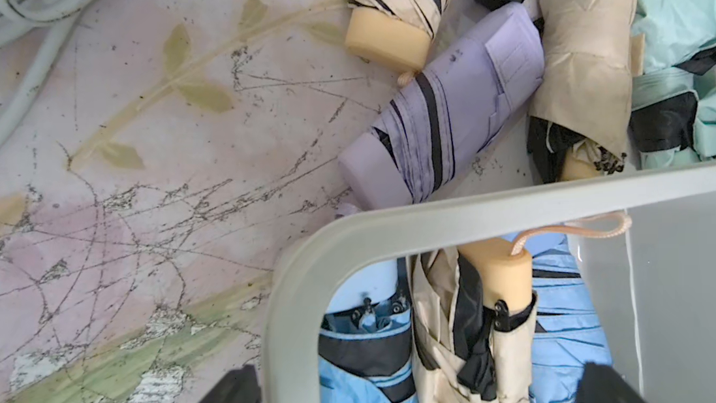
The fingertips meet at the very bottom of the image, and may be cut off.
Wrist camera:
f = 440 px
the white plastic storage box at (700, 287) distance from fingertips	27.1 centimeters
